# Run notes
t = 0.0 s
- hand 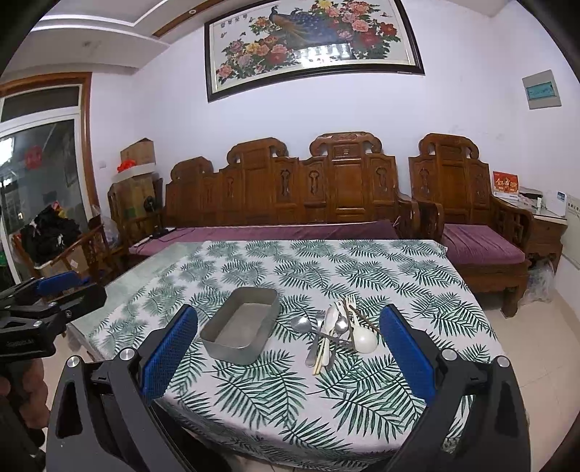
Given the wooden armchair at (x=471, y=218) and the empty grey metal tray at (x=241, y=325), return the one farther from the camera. wooden armchair
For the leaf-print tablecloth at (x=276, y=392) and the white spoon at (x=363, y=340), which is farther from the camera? white spoon
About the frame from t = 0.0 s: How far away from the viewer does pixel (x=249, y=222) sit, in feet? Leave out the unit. 5.8
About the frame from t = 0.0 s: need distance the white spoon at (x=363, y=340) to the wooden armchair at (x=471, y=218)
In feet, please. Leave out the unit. 4.9
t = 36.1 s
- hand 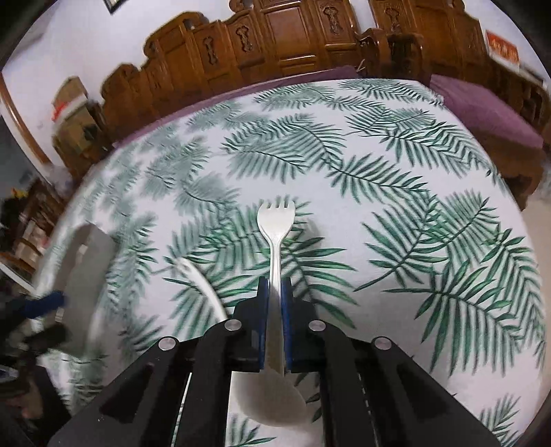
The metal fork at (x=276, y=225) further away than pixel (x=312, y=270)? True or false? false
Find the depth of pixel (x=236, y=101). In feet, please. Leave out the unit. 1.6
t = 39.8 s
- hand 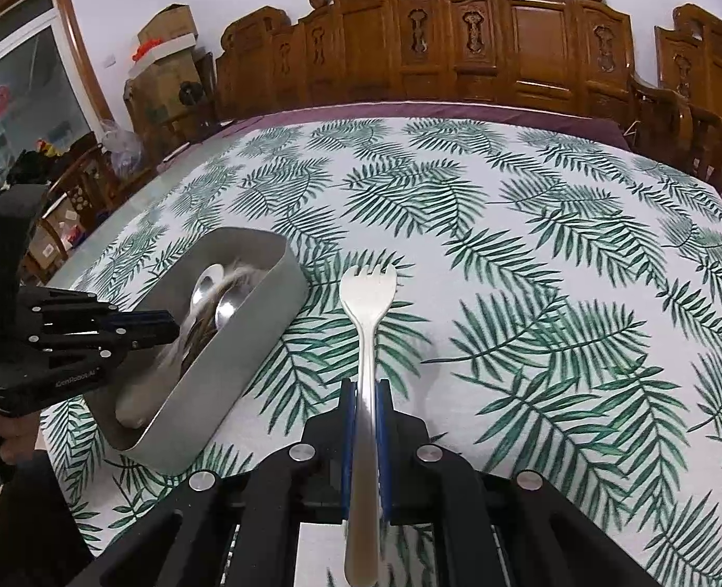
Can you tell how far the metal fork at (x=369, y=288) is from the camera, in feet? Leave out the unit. 0.5
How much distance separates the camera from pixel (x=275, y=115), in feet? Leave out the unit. 4.6
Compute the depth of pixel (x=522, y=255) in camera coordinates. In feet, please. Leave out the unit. 0.9
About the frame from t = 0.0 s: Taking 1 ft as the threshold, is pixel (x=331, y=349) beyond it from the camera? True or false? true
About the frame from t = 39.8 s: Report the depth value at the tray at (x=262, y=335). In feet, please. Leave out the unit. 0.8
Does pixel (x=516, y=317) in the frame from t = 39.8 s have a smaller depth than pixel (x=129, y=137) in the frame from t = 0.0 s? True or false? true
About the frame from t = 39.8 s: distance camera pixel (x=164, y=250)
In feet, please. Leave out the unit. 1.4
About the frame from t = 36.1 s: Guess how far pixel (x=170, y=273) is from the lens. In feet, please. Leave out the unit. 0.7
